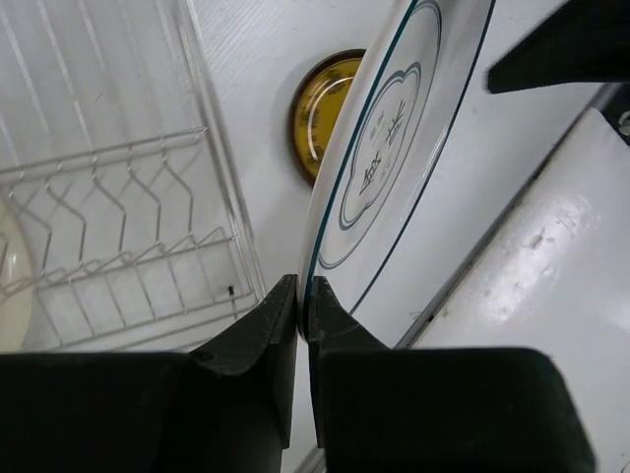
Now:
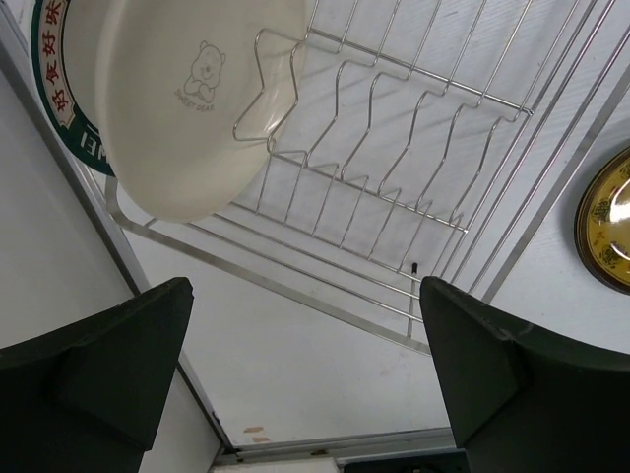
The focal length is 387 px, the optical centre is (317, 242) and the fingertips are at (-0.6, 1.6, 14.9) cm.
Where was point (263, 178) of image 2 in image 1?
[45, 317]
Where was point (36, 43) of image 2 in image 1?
out of view
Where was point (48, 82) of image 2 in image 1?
out of view
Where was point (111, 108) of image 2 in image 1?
out of view
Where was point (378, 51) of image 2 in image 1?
[56, 157]
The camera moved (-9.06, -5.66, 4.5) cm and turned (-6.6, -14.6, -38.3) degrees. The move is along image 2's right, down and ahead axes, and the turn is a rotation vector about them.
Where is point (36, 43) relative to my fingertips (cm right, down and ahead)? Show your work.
Same point in image 1: out of view, so can't triangulate
Depth by eye ≈ 19.6 cm
Right of the camera ≈ -14.4 cm
Down from the camera ≈ -10.2 cm
From the fingertips = (right, down, depth) - fingertips = (-14.4, -10.2, 19.6) - (-0.6, 1.6, 14.9) = (-13.8, -11.8, 4.7) cm
Would closing now pinch that exact spot? no
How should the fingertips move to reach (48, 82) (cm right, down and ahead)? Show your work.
Same point in image 1: out of view, so can't triangulate
Depth by eye ≈ 21.1 cm
Right of the camera ≈ -14.9 cm
Down from the camera ≈ -8.8 cm
From the fingertips = (right, down, depth) - fingertips = (-14.9, -8.8, 21.1) - (-0.6, 1.6, 14.9) = (-14.3, -10.4, 6.2) cm
Would closing now pinch that exact spot? no
